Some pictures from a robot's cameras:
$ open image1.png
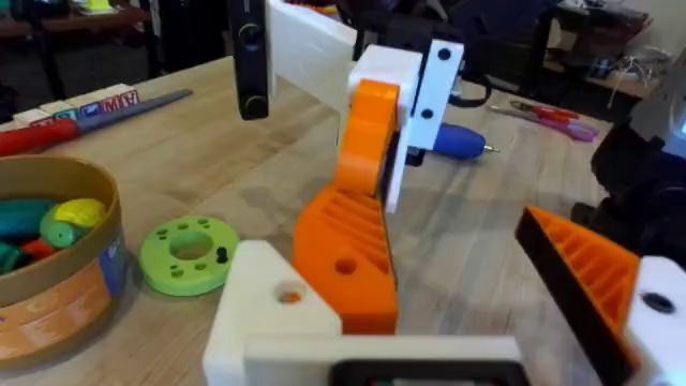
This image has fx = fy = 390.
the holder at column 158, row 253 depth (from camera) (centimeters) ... 34.7
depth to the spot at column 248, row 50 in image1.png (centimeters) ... 32.5
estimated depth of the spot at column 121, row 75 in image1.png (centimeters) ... 269.3
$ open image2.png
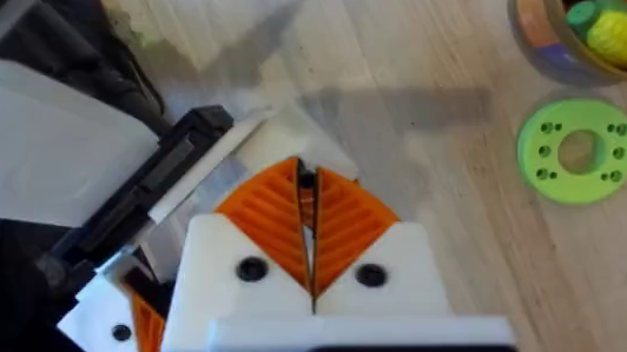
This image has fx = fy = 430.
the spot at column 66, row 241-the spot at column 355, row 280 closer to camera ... spot at column 355, row 280
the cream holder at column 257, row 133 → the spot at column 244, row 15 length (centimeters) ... 20.6
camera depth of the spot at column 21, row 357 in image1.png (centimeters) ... 25.5
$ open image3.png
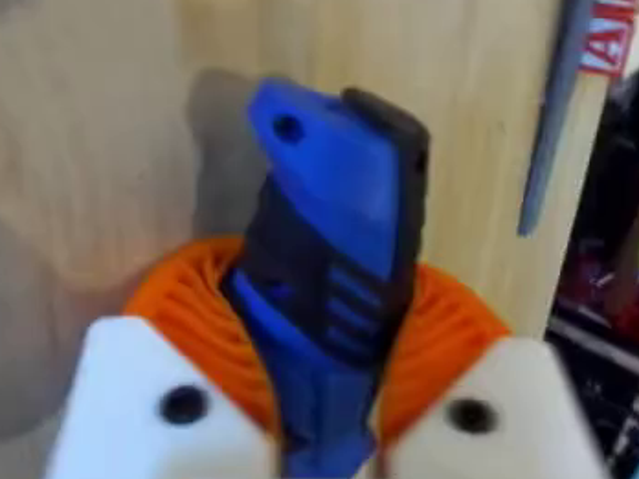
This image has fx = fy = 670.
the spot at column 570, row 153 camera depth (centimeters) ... 39.7
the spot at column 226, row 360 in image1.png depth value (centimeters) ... 9.1
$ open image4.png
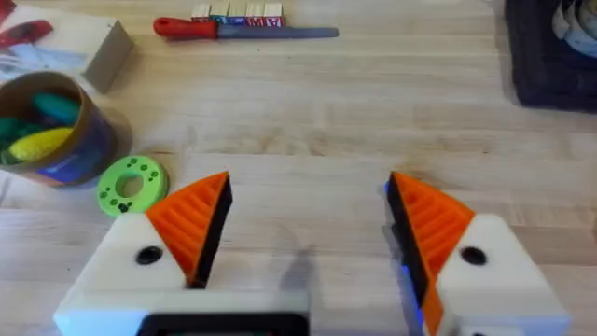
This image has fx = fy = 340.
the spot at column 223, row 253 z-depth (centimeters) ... 43.0
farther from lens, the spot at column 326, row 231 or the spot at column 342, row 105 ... spot at column 342, row 105
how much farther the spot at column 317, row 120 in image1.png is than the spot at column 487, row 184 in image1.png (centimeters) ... 9.4
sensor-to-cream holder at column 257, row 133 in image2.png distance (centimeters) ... 20.5
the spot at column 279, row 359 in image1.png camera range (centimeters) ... 8.7
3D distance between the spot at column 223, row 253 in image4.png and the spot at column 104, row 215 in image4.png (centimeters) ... 17.4
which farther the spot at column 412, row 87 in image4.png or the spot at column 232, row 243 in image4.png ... spot at column 412, row 87 in image4.png
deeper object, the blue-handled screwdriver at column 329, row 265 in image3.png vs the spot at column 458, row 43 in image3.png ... spot at column 458, row 43 in image3.png
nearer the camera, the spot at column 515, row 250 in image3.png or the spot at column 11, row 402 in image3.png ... spot at column 11, row 402 in image3.png
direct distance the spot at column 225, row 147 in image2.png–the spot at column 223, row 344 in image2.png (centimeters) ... 10.9
